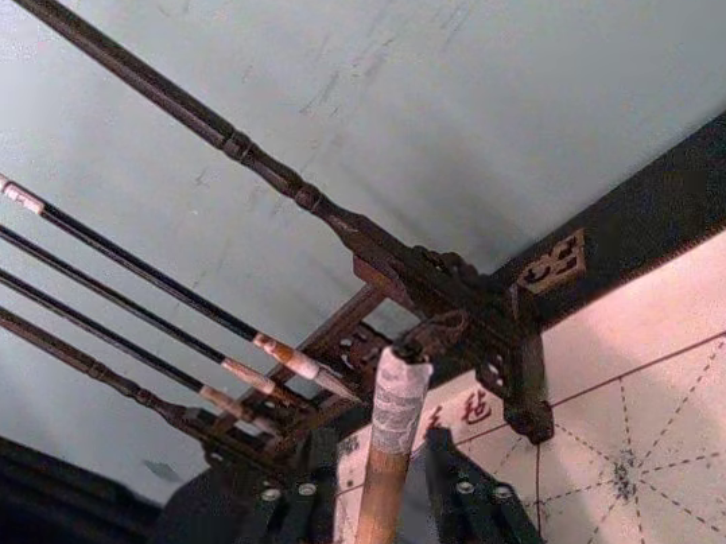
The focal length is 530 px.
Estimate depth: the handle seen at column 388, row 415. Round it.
~15 centimeters.
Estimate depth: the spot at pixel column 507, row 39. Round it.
~29 centimeters.
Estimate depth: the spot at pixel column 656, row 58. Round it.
~28 centimeters.
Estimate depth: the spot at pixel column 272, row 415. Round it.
~39 centimeters.
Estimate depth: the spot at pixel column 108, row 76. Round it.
~36 centimeters.
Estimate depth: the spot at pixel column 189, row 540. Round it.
~68 centimeters.
